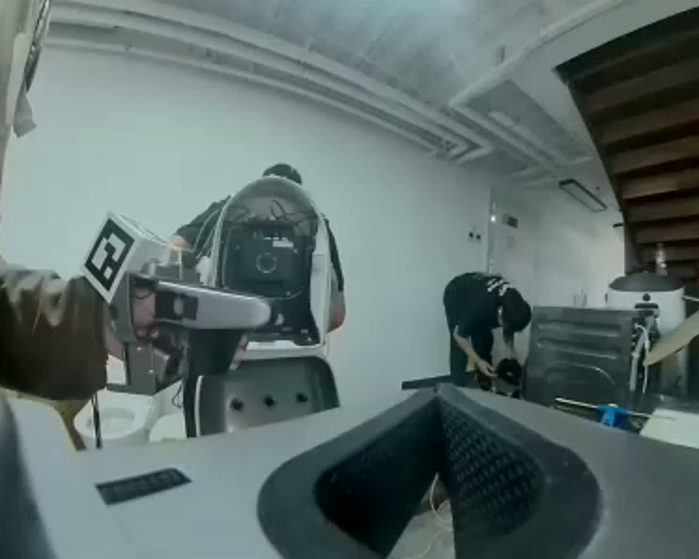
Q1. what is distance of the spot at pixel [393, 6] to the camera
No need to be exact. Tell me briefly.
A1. The distance from the camera to the spot at pixel [393, 6] is 1.31 meters.

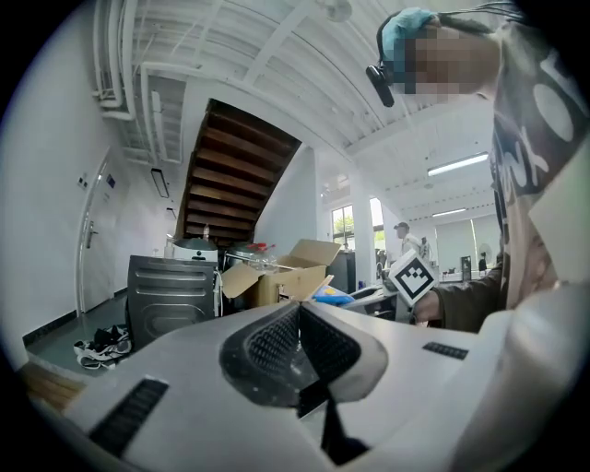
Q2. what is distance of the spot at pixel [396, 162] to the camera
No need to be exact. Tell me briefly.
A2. The distance from the camera to the spot at pixel [396, 162] is 2.12 meters.

